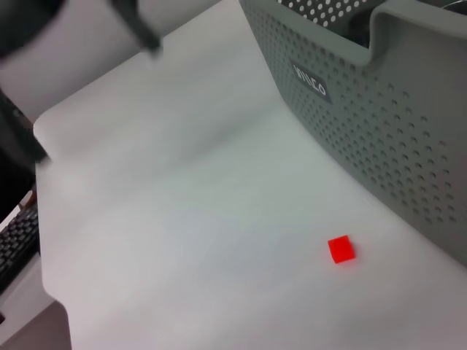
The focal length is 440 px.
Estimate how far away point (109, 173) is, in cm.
53.0
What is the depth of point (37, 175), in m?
0.598
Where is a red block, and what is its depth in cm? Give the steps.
Location: (341, 249)
Opposite edges: (338, 237), (346, 262)
Span in pixels = √((346 - 338)² + (262 - 237)²) = 26 px
Actual span ≈ 1.9 cm
Depth = focal length · actual span / span in pixels = 440 · 1.9 / 26 = 32.2 cm
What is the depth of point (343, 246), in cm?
32.6
